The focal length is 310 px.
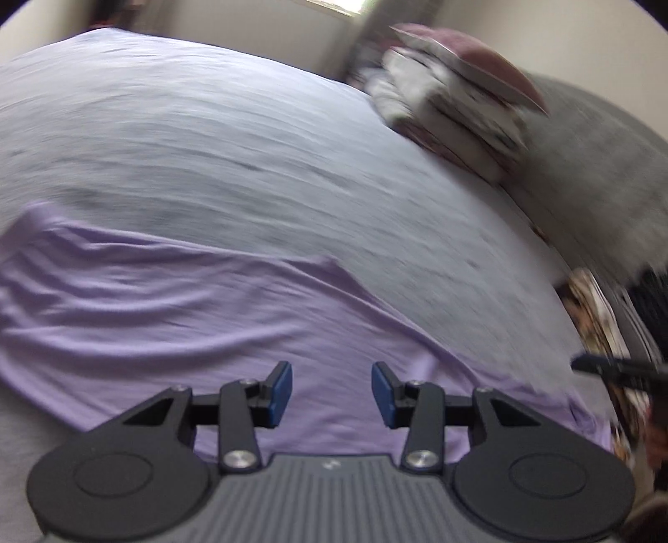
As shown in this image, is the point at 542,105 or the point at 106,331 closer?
the point at 106,331

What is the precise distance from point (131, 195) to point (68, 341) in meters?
0.165

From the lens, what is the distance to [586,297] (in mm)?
499

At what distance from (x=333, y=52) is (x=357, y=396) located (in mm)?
2590

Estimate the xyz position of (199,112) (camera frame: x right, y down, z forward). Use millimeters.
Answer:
(-219, -302, 424)

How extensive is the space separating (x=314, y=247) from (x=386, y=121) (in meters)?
0.859

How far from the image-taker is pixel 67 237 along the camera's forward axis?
0.165 metres

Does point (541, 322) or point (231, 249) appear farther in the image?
point (541, 322)

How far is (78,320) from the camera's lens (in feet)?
0.468

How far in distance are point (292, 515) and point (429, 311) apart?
0.290m

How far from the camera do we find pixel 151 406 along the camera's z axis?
0.076m

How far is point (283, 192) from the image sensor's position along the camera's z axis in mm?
348

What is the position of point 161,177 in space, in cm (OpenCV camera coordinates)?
(-17.6, -12.1, 27.4)

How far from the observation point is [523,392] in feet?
0.904

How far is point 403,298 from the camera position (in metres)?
0.307

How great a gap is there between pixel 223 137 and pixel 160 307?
314 millimetres

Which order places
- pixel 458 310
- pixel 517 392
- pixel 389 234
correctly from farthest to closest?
pixel 389 234
pixel 458 310
pixel 517 392

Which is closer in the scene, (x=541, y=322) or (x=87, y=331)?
(x=87, y=331)

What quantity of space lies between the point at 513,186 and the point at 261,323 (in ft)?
4.053

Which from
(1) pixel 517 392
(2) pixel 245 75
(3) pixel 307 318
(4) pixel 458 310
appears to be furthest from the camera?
(2) pixel 245 75

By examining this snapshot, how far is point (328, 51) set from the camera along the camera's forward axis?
1.938 metres

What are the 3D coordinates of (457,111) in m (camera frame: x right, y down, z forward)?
(0.402, -0.579, 0.809)

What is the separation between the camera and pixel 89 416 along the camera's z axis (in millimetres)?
115
